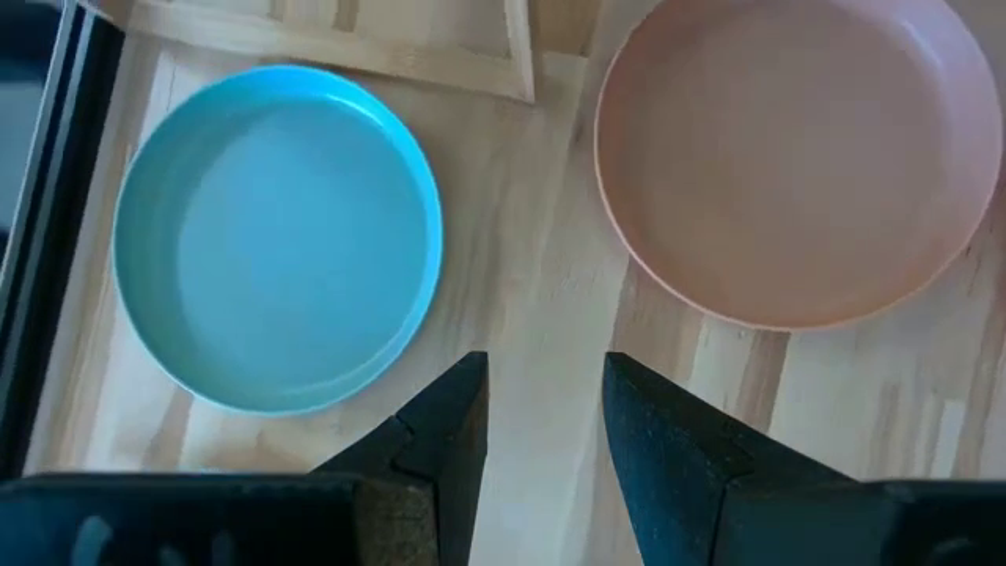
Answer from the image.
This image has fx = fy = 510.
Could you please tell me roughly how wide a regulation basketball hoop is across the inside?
About 18 inches (46 cm)

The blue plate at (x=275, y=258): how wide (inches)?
approx. 7.3 inches

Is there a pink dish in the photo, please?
Yes, there is

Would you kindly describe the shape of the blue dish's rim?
The blue dish's rim is round.

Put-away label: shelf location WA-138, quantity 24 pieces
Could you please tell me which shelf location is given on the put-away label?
The shelf location on the label is WA-138.

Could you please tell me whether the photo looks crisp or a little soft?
A little soft

